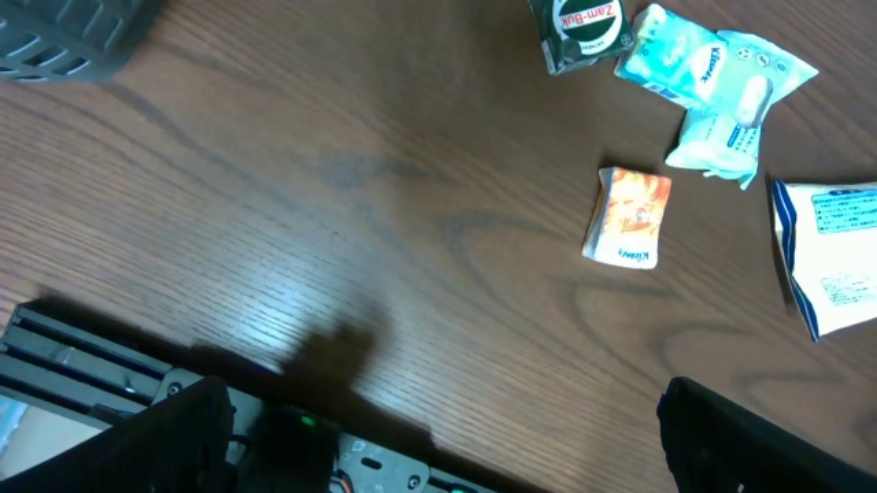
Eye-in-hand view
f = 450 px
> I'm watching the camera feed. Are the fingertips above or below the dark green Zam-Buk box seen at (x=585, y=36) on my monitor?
The fingertips appear below the dark green Zam-Buk box seen at (x=585, y=36) in the photo.
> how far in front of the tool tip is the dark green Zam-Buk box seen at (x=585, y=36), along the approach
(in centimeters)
The approach-axis offset between the TCP and the dark green Zam-Buk box seen at (x=585, y=36) is 29.4 cm.
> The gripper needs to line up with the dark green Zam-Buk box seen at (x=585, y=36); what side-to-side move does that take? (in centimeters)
Measured left/right from the fingertips, the dark green Zam-Buk box seen at (x=585, y=36) sits 10.7 cm to the right.
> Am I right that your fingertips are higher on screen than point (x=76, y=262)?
No.
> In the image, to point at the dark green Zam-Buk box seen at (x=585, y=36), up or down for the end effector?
In the gripper's camera frame, the direction toward the dark green Zam-Buk box seen at (x=585, y=36) is up.
